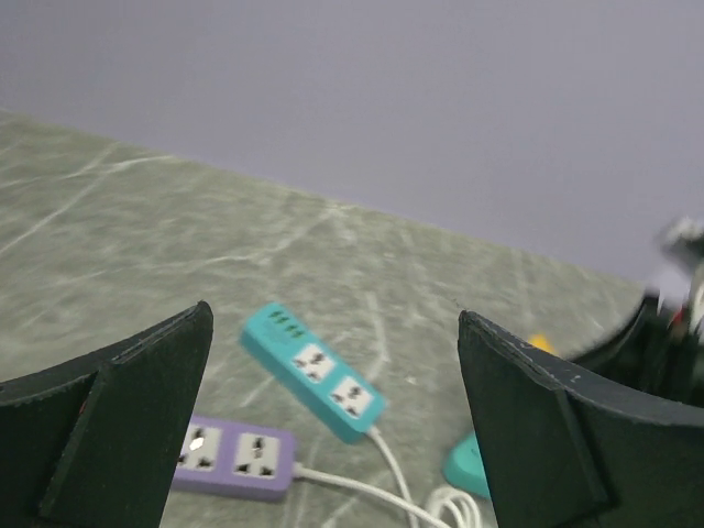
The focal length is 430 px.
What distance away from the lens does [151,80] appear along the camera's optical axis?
509mm

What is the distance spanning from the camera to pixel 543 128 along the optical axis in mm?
601

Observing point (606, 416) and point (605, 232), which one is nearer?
point (606, 416)

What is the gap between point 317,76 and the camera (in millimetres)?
523

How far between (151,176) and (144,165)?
2.1 cm

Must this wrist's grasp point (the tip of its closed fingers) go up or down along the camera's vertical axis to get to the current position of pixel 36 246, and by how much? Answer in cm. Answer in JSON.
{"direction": "up", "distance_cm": 3.7}

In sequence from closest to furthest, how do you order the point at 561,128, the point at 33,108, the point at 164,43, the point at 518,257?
the point at 164,43, the point at 33,108, the point at 561,128, the point at 518,257

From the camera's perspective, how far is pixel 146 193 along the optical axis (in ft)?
1.714

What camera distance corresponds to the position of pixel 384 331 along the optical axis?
532 millimetres

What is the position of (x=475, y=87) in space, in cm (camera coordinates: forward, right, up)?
(54.8, 16.0, 22.9)

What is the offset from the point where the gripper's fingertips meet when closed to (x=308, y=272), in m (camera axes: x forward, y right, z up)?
(0.395, -0.047, 0.011)

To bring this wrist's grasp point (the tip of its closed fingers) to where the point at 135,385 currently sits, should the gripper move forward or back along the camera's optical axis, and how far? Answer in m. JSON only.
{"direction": "back", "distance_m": 0.051}

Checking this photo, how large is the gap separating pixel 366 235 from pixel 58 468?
0.574 meters

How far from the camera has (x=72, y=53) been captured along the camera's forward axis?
48.0cm

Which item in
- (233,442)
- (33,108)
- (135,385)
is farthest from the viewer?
(33,108)

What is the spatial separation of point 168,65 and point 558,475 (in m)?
0.560

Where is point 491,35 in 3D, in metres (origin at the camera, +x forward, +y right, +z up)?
(0.501, 0.165, 0.271)

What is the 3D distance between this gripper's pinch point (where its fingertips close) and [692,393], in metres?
0.267

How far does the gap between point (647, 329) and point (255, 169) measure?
505mm

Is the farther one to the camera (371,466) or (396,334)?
(396,334)

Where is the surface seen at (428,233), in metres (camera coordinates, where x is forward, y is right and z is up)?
(0.700, 0.126, 0.054)

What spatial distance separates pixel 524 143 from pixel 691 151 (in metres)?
0.274

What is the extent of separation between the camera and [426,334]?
0.556m

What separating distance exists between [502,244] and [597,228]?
0.173 metres

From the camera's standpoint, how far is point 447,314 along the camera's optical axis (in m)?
0.596

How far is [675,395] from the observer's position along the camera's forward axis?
274mm

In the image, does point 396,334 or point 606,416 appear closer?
point 606,416
